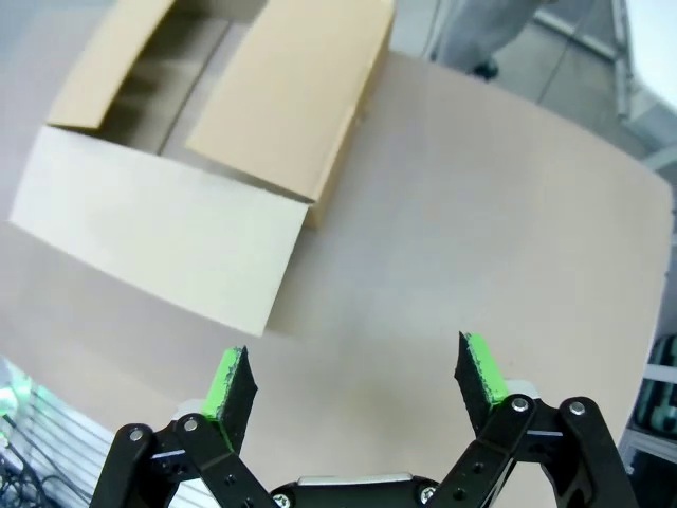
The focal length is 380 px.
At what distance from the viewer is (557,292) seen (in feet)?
1.36

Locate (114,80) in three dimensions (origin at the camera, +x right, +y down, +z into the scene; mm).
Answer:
(-230, -186, 317)

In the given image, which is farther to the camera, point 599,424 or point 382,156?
point 382,156

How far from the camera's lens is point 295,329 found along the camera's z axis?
0.41 m

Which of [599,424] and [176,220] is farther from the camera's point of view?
[176,220]

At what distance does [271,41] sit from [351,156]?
6.55 inches

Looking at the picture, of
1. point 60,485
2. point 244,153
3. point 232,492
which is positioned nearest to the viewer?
point 232,492

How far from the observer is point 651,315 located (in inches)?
16.04

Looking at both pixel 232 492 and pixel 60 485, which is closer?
pixel 232 492

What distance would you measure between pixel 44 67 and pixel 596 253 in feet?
2.94

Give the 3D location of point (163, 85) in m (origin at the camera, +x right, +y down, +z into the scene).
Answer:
(-0.233, -0.235, 0.438)

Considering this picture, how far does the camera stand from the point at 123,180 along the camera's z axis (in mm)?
326

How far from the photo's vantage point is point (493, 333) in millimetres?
410

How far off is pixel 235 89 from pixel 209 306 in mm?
189

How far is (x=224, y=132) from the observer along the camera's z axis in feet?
1.00

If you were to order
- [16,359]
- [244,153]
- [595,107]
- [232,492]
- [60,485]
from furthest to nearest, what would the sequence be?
1. [595,107]
2. [60,485]
3. [16,359]
4. [244,153]
5. [232,492]

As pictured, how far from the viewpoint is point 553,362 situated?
40.4 centimetres

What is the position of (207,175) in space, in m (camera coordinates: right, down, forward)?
(-0.117, -0.078, 0.323)

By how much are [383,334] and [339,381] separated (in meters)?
0.07

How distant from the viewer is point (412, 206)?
1.405ft

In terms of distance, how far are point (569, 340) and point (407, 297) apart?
214 mm

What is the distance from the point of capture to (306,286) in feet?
1.38

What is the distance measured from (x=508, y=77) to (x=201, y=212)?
1.44m
